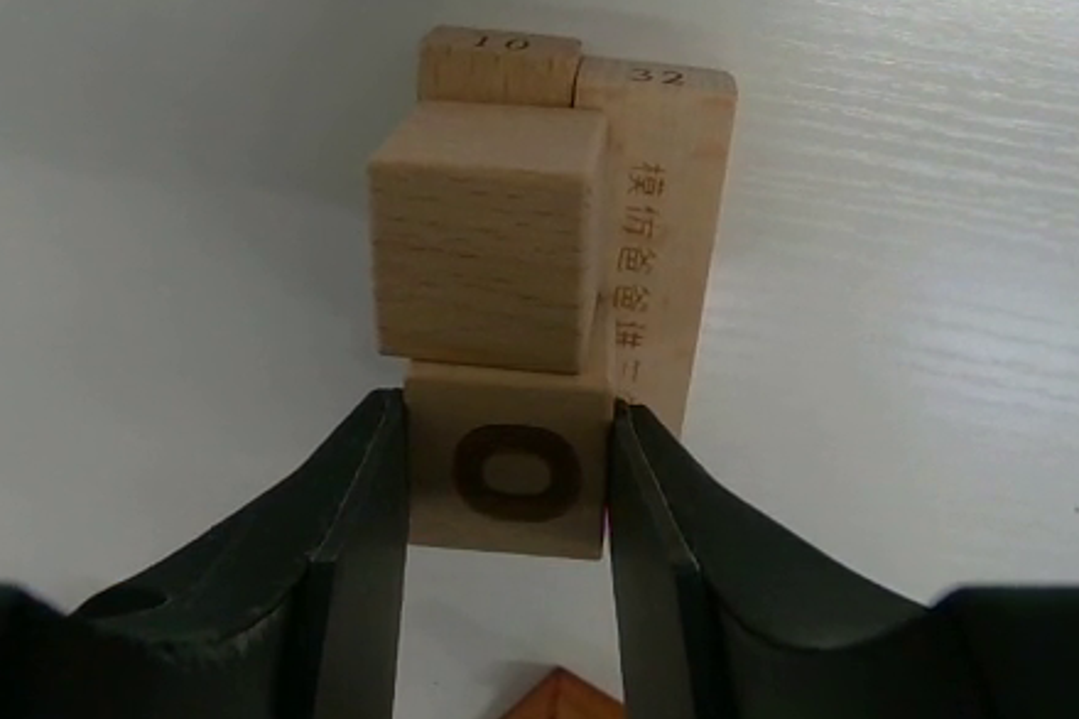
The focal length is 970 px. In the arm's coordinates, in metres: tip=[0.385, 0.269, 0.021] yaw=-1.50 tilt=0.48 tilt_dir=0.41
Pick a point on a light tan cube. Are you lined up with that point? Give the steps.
Light tan cube: pixel (486, 192)
Spot straight below the gripper: (504, 419)
Gap right in the picture ≈ 0.000 m
Gap up in the picture ≈ 0.040 m
Picture right, in the arm's axes = (cos(yaw), sin(yaw)) = (cos(-1.50), sin(-1.50)) = (0.071, -0.997)
Picture up, in the arm's axes = (-sin(yaw), cos(yaw)) = (0.997, 0.071)
Move = gap right × picture right + gap up × picture up = 0.000 × (0.071, -0.997) + 0.040 × (0.997, 0.071) = (0.040, 0.003) m
New position = tip + move = (0.385, 0.269) + (0.040, 0.003) = (0.425, 0.272) m
Length of the move = √(0.040² + 0.003²) = 0.040 m
Lined up (within 0.02 m)? 0.040 ≥ 0.02, so no
